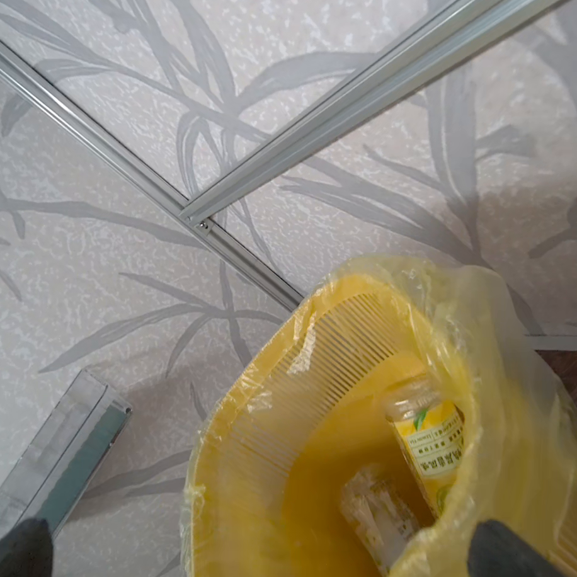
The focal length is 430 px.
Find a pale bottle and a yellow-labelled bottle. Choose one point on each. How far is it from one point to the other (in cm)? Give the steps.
Pale bottle: pixel (375, 517), depth ≈ 39.3 cm
Yellow-labelled bottle: pixel (428, 438), depth ≈ 36.3 cm
Difference across the image ≈ 8.5 cm
Depth difference = 39.3 - 36.3 = 3.0 cm
Distance = √(difference across the image² + depth difference²) = √(8.5² + 3.0²) = 9.0 cm
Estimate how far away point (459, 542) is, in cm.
19.0
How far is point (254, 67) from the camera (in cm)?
43.5
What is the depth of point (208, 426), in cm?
42.4
